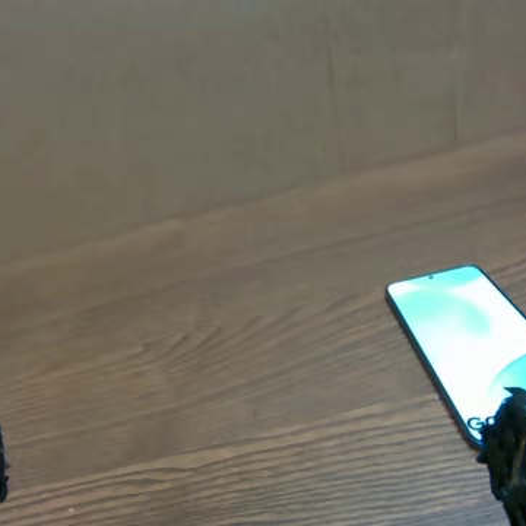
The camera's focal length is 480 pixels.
Query: Distance the end effector must still advance to come level with the phone?
a) 6.8 inches
b) 11.1 inches
c) 18.3 inches
Result: a)
Query: Which way is the phone, left or right of the gripper jaws?
a) left
b) right
Result: b)
